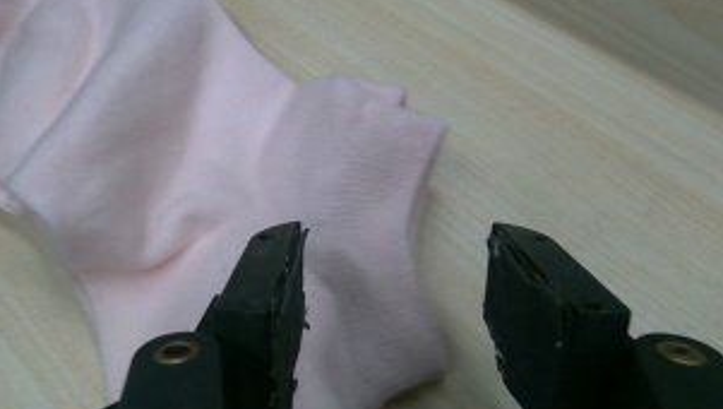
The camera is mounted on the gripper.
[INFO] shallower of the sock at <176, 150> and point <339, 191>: point <339, 191>
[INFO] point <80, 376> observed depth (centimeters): 12.2
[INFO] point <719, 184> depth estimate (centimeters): 13.8
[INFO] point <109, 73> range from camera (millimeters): 143
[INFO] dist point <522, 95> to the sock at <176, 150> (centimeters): 10.0
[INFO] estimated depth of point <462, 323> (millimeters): 124
